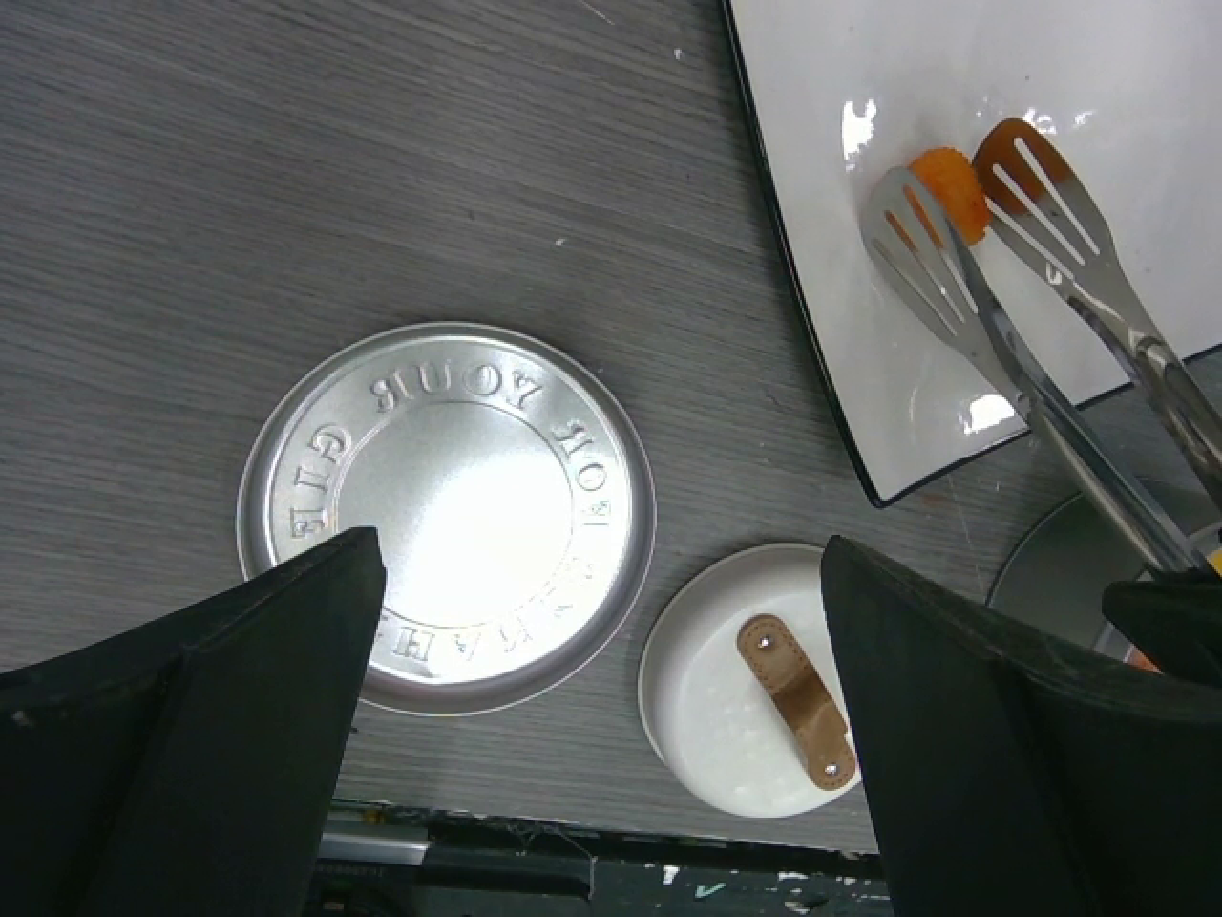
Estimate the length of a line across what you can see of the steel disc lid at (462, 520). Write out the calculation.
True span: about 14.2 cm
Opposite edges: (316, 369), (593, 655)
Apparent span = sqrt((593 - 316)^2 + (655 - 369)^2) = 398 px
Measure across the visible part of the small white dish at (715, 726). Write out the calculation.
True span: about 10.0 cm
Opposite edges: (719, 563), (761, 815)
Apparent span = sqrt((761 - 719)^2 + (815 - 563)^2) = 255 px
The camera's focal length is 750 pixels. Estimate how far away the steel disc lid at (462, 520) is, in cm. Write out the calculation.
Depth = focal length * true span / apparent span = 750 * 14.2 / 398 = 26.8 cm
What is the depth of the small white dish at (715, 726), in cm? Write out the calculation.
Depth = focal length * true span / apparent span = 750 * 10.0 / 255 = 29.4 cm
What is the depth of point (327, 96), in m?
0.23
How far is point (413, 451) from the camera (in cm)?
25.5
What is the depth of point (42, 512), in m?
0.23
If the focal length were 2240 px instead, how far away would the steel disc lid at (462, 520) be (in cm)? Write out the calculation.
Depth = focal length * true span / apparent span = 2240 * 14.2 / 398 = 79.9 cm
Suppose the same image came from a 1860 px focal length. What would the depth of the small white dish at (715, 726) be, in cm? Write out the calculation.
Depth = focal length * true span / apparent span = 1860 * 10.0 / 255 = 72.9 cm
